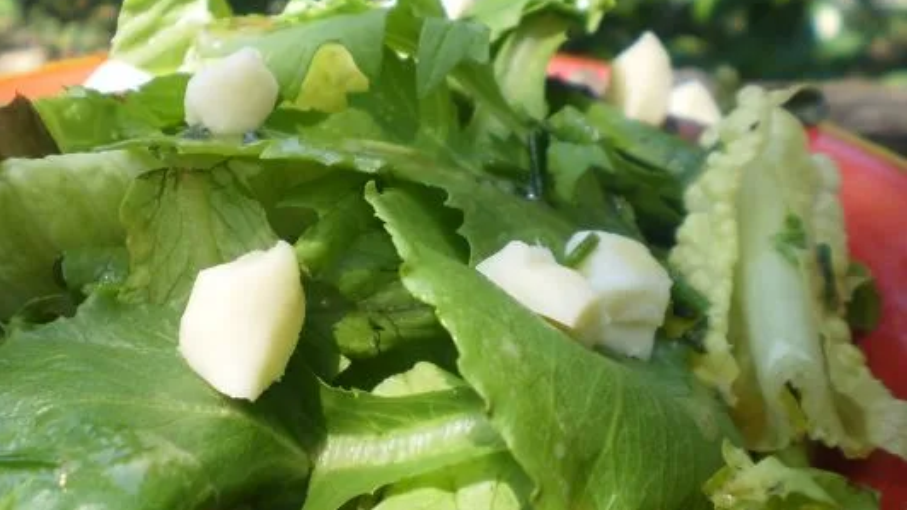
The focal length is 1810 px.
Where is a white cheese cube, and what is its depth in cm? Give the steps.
Pixel: (244, 321)
Edge pixels: (213, 388), (280, 241)
Apparent span = √((280 − 213)² + (388 − 241)²) = 162 px
Real span ≈ 1.6 cm
Distance from the camera = focal length × real span ÷ apparent span = 1810 × 1.6 ÷ 162 = 17.9 cm
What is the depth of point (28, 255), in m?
0.203
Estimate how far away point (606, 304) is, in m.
0.196
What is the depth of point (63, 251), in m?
0.204
